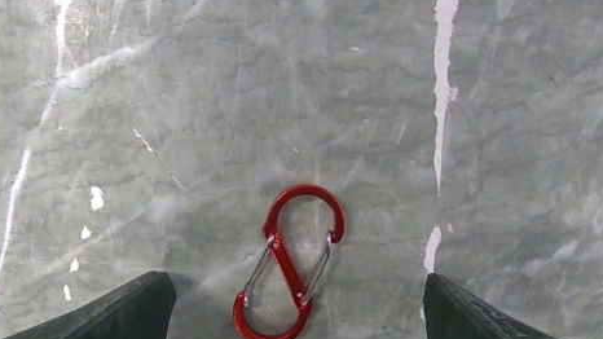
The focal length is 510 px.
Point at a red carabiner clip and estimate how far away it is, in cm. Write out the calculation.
Location: (300, 287)
Edge pixels: (262, 255), (318, 278)
Apparent span = sqrt((318 - 262)^2 + (278 - 255)^2) = 61 px
Actual span ≈ 1.8 cm
Distance from the camera = focal length * actual span / apparent span = 510 * 1.8 / 61 = 15.0 cm
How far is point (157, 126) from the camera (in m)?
0.146
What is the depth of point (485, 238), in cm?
15.3
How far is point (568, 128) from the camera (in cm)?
14.9
